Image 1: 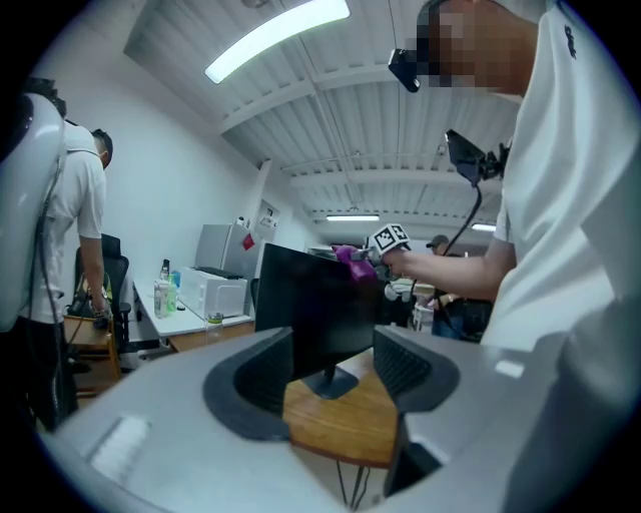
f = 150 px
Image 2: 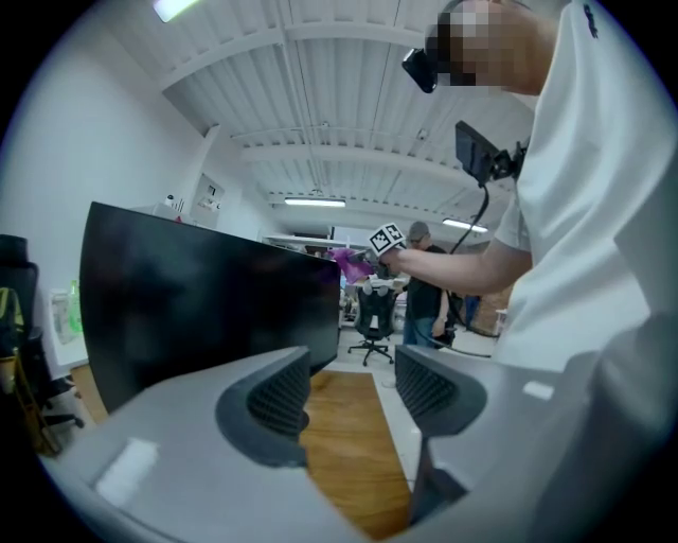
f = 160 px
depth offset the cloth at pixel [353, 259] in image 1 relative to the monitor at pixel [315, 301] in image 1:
0.102m
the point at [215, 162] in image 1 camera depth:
1.444m
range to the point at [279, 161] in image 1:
2.192m
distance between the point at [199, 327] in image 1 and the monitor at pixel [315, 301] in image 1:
0.667m
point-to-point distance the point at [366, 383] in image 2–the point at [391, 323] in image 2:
1.400m
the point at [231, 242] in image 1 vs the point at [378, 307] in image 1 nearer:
The point at [378, 307] in image 1
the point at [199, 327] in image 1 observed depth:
0.579m
